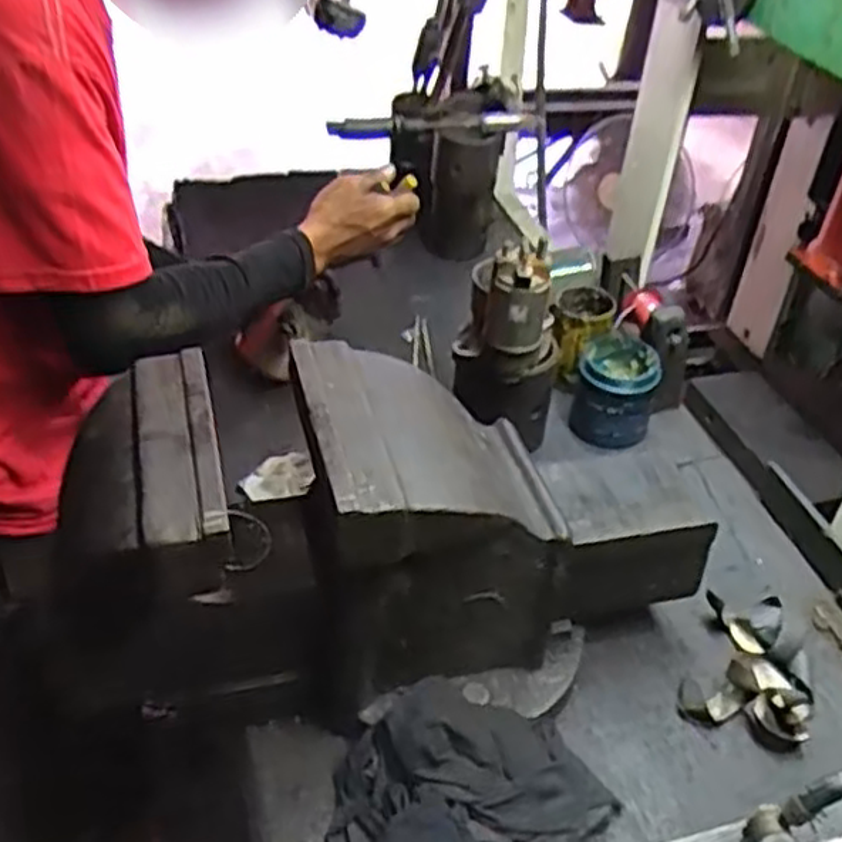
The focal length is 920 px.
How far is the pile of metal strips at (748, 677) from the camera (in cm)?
82.9
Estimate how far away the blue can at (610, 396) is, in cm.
107.9
